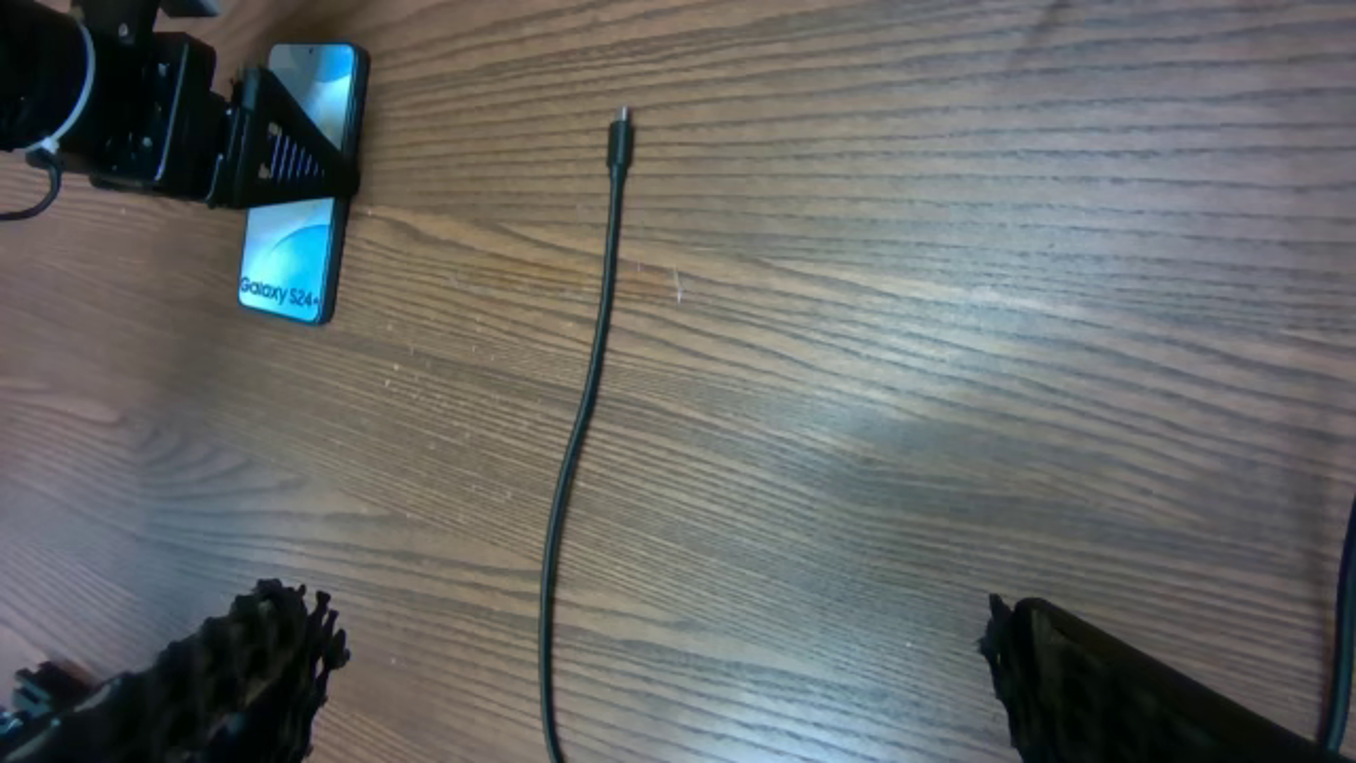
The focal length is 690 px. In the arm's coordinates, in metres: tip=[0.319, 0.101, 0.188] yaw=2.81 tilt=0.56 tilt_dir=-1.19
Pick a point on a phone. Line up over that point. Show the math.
Phone: at (293, 232)
Where the gripper would land: (858, 458)
Offset right in the picture ≈ -0.313 m
Offset up in the picture ≈ 0.111 m
Picture right, in the arm's axes = (cos(yaw), sin(yaw)) = (cos(2.81), sin(2.81)) = (-0.946, 0.326)
Picture up, in the arm's axes = (-sin(yaw), cos(yaw)) = (-0.326, -0.946)
Move = offset right × picture right + offset up × picture up = -0.313 × (-0.946, 0.326) + 0.111 × (-0.326, -0.946) = (0.260, -0.207) m
Target = tip + move = (0.319, 0.101) + (0.260, -0.207) = (0.579, -0.106) m
Length of the move = √(0.260² + (-0.207)²) = 0.332 m
Lined up already (within 0.02 m)? 0.332 ≥ 0.02, so no
